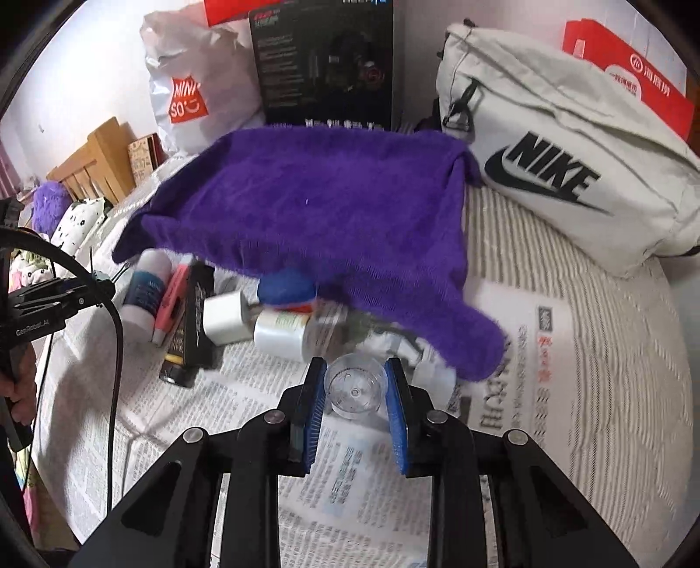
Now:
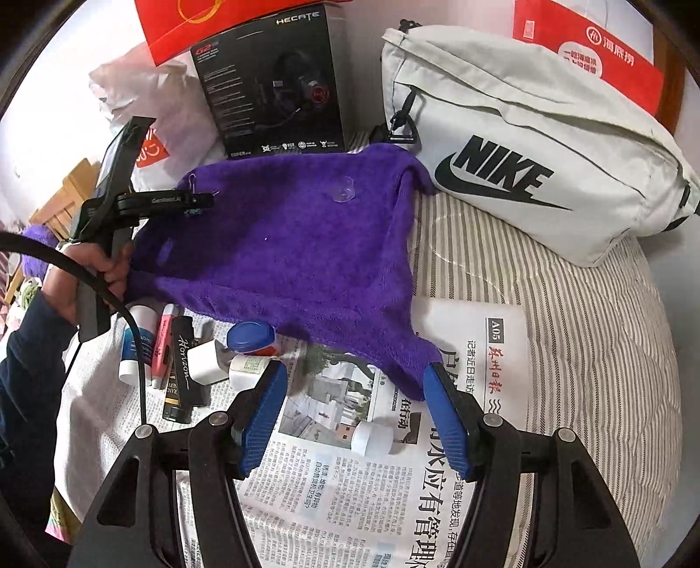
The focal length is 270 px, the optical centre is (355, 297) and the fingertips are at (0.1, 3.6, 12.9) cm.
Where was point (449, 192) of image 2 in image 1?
[496, 186]
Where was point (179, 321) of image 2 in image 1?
[198, 271]
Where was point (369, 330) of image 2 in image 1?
[430, 294]
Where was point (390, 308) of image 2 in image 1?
[453, 275]
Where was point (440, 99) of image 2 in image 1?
[499, 94]
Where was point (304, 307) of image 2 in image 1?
[356, 261]
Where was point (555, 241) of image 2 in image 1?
[593, 246]
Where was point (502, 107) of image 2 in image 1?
[556, 111]
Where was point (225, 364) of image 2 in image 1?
[250, 321]
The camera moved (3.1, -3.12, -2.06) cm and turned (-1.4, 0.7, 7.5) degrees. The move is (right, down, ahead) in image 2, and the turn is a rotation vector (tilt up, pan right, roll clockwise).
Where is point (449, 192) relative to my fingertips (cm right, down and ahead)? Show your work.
In image 1: (496, 186)
Lens distortion: too large to triangulate
Depth by eye ≈ 26.9 cm
Right of the camera ≈ 10.4 cm
Down from the camera ≈ -11.6 cm
From the fingertips = (right, down, depth) − fingertips = (10.4, -11.6, 26.9) − (0.1, 3.6, 12.9) = (10.3, -15.2, 14.0) cm
Between the fingers? no
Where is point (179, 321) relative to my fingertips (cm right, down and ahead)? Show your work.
In image 1: (198, 271)
Lens distortion: too large to triangulate
Depth by eye ≈ 19.5 cm
Right of the camera ≈ -15.1 cm
Down from the camera ≈ 2.1 cm
From the fingertips = (right, down, depth) − fingertips = (-15.1, 2.1, 19.5) − (0.1, 3.6, 12.9) = (-15.2, -1.5, 6.6) cm
Between the fingers? no
